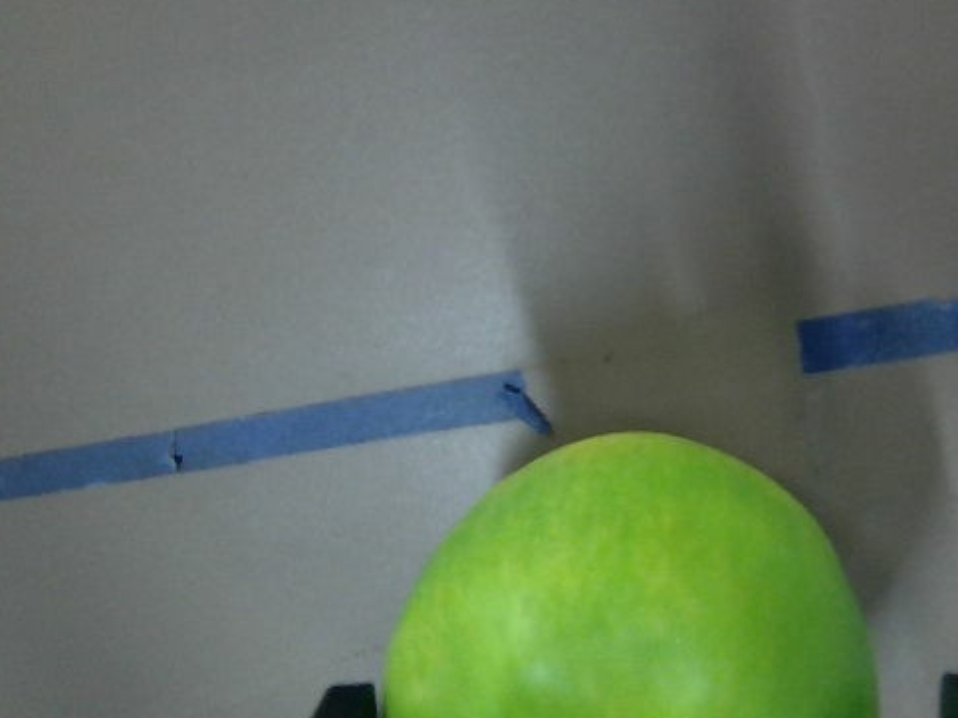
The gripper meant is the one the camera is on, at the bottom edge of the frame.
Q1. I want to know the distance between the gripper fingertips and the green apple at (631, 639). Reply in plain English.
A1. About 4.9 cm straight-line.

